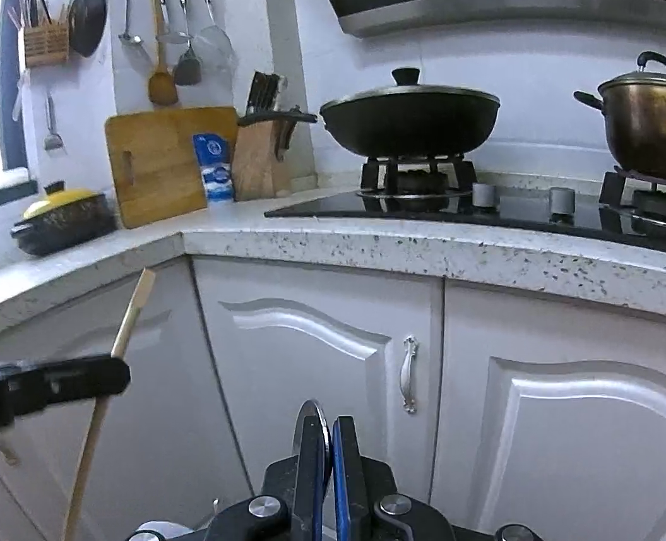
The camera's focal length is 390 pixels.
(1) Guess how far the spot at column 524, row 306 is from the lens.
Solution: 0.356 m
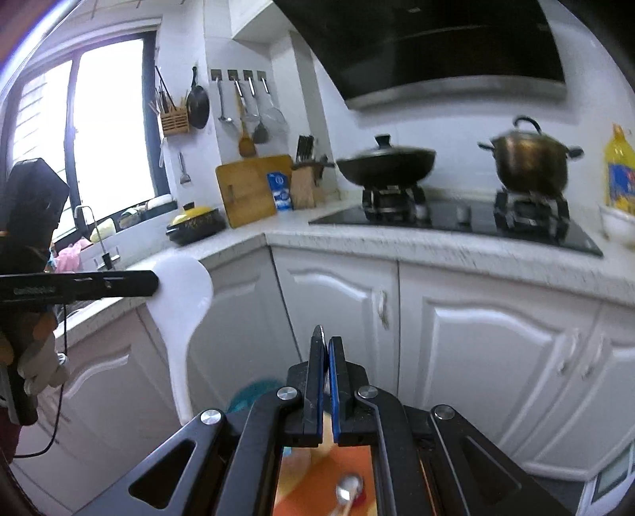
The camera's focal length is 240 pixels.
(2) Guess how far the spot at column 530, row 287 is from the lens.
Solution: 0.305 m
